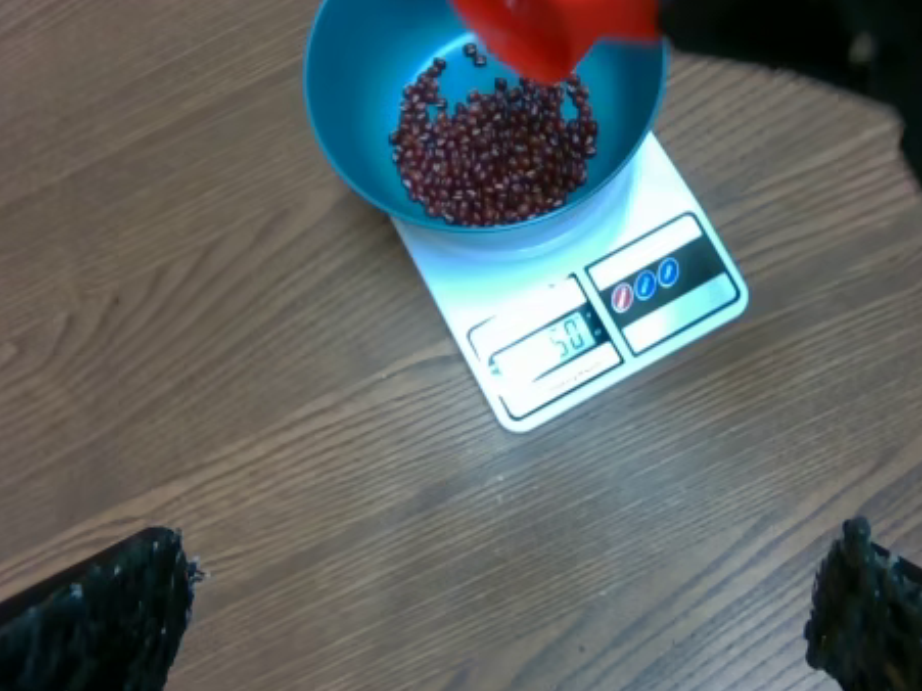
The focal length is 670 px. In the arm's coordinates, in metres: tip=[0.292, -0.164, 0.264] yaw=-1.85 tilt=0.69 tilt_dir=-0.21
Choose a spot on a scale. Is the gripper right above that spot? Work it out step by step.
Scale: at (573, 293)
Spot straight below the gripper: (543, 511)
Offset right in the picture: about 0.017 m
Offset up in the picture: about 0.115 m
Picture right, in the arm's axes = (cos(yaw), sin(yaw)) = (cos(-1.85), sin(-1.85)) = (-0.276, -0.961)
Picture up, in the arm's axes = (-sin(yaw), cos(yaw)) = (0.961, -0.276)
Move = offset right * picture right + offset up * picture up = 0.017 * (-0.276, -0.961) + 0.115 * (0.961, -0.276) = (0.106, -0.048) m
Target = tip + move = (0.292, -0.164) + (0.106, -0.048) = (0.398, -0.212) m
Distance to move = sqrt(0.106^2 + (-0.048)^2) = 0.116 m
Lined up (within 0.02 m)? 0.116 >= 0.02, so no
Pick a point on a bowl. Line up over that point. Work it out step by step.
Bowl: at (467, 72)
Spot straight below the gripper: (543, 511)
Offset right in the picture: about -0.041 m
Offset up in the picture: about 0.238 m
Picture right, in the arm's axes = (cos(yaw), sin(yaw)) = (cos(-1.85), sin(-1.85)) = (-0.276, -0.961)
Picture up, in the arm's axes = (-sin(yaw), cos(yaw)) = (0.961, -0.276)
Move = offset right * picture right + offset up * picture up = -0.041 * (-0.276, -0.961) + 0.238 * (0.961, -0.276) = (0.240, -0.026) m
Target = tip + move = (0.292, -0.164) + (0.240, -0.026) = (0.532, -0.190) m
Distance to move = sqrt(0.240^2 + (-0.026)^2) = 0.241 m
Already lined up (within 0.02 m)? 0.241 >= 0.02, so no
